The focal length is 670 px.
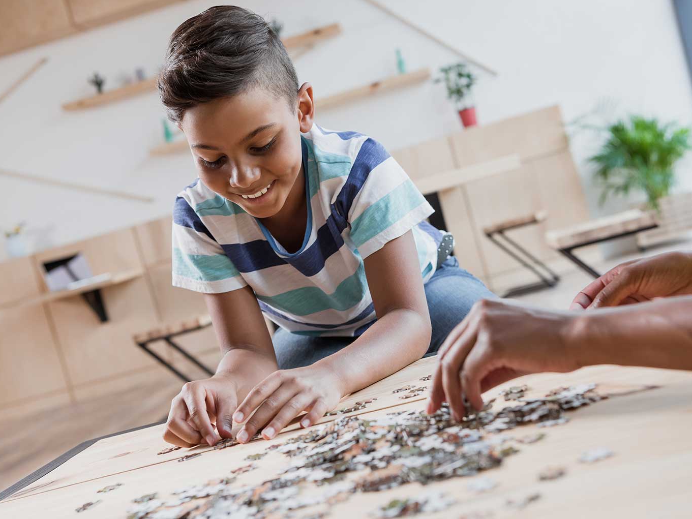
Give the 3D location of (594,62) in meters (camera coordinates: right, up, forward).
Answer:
(1.98, 1.57, 5.33)

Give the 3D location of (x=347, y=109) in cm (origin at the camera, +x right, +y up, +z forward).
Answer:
(1, 126, 564)

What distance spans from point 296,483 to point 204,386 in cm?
52

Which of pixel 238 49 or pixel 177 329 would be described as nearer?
pixel 238 49

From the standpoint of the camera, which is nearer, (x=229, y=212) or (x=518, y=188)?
(x=229, y=212)

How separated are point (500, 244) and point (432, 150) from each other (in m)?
1.04

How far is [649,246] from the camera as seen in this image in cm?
513

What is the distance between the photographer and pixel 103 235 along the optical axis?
18.2 feet

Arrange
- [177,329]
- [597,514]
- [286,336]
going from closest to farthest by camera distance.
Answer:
1. [597,514]
2. [286,336]
3. [177,329]

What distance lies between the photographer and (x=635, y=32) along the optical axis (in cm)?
529

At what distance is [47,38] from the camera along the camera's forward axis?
19.0 ft

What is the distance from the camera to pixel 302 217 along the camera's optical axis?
160cm

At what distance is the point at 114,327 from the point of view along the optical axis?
18.2 feet

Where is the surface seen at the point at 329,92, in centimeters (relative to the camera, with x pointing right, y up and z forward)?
(-14, 140, 562)

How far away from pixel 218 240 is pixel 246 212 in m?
0.10

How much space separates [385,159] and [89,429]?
3.31 metres

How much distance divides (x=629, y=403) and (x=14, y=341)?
5770mm

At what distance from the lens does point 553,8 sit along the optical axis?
5319 millimetres

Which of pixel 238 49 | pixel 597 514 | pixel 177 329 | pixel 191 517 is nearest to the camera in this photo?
pixel 597 514

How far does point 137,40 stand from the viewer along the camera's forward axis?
5.79 meters

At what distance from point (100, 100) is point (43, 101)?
0.58m

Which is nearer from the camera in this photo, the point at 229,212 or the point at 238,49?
the point at 238,49

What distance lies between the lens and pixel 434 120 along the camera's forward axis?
18.2ft
